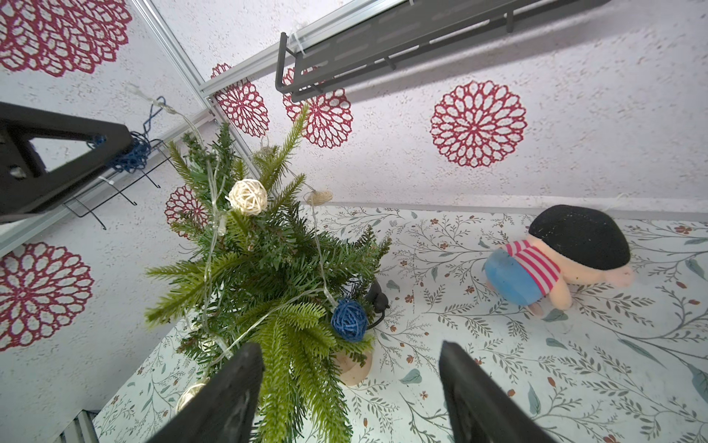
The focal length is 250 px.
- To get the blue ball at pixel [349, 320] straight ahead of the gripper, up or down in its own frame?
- Down.
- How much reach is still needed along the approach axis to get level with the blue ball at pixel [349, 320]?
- 81mm.
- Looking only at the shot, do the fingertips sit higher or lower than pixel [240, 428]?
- Higher.
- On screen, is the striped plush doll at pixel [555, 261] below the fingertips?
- No.
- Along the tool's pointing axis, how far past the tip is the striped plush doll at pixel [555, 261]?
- 225mm.
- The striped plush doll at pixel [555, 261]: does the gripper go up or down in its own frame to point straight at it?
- Down.
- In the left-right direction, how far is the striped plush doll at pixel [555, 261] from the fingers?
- Right: 286mm.
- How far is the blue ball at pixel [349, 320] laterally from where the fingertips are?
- Left: 3mm.
